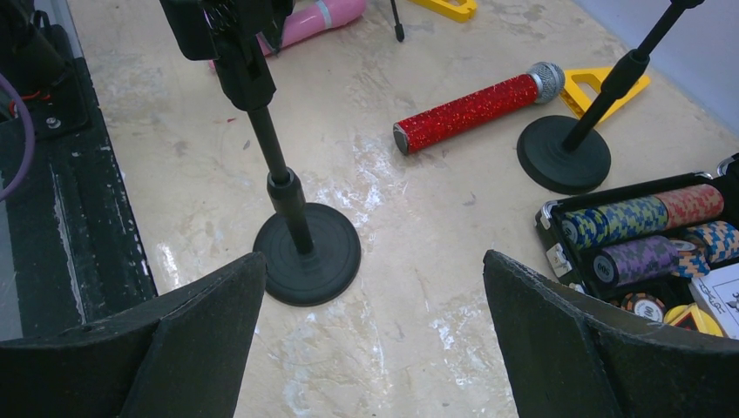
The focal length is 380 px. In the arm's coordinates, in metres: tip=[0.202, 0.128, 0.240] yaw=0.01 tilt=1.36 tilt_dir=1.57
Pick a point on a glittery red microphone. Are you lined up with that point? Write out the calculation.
Glittery red microphone: at (435, 125)
Where the gripper would land if lowered straight down: (366, 374)
Gap right in the image ~ 0.077 m
Gap up in the image ~ 0.258 m
Image right, in the arm's axes = (cos(yaw), sin(yaw)) = (cos(0.01), sin(0.01)) = (1.000, 0.010)
Image up, in the arm's axes = (-sin(yaw), cos(yaw)) = (-0.010, 1.000)
Move = gap right * image right + gap up * image up = 0.077 * (1.000, 0.010) + 0.258 * (-0.010, 1.000) = (0.074, 0.259) m
Target = tip + move = (0.202, 0.128) + (0.074, 0.259) = (0.276, 0.387) m
Distance to move = sqrt(0.074**2 + 0.259**2) = 0.269 m
Lined up (within 0.02 m)? 0.269 >= 0.02, so no
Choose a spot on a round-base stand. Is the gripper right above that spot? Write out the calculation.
Round-base stand: at (571, 171)
Where the gripper would land if lowered straight down: (366, 374)
Gap right in the image ~ 0.234 m
Gap up in the image ~ 0.212 m
Image right, in the arm's axes = (cos(yaw), sin(yaw)) = (cos(0.01), sin(0.01)) = (1.000, 0.010)
Image up, in the arm's axes = (-sin(yaw), cos(yaw)) = (-0.010, 1.000)
Move = gap right * image right + gap up * image up = 0.234 * (1.000, 0.010) + 0.212 * (-0.010, 1.000) = (0.232, 0.214) m
Target = tip + move = (0.202, 0.128) + (0.232, 0.214) = (0.434, 0.342) m
Distance to move = sqrt(0.232**2 + 0.214**2) = 0.316 m
Lined up (within 0.02 m)? 0.316 >= 0.02, so no
